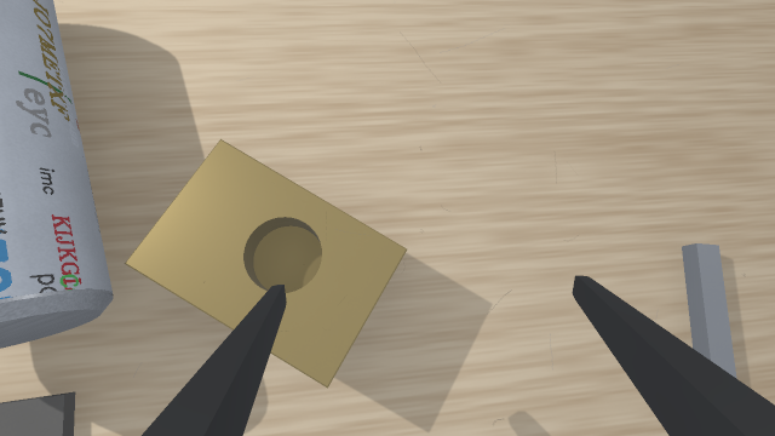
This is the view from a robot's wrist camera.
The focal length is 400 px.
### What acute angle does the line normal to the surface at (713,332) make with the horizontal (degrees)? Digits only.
89

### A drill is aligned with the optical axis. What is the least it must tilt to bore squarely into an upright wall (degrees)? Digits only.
75

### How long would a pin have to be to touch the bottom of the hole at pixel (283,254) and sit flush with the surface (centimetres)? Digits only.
1.4

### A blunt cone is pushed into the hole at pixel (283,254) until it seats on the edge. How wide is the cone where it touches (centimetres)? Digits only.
2.5

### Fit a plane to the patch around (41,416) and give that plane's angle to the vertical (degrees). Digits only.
90

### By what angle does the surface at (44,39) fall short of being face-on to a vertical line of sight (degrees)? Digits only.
82

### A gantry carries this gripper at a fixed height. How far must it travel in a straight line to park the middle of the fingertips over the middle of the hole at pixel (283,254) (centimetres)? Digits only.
4.4

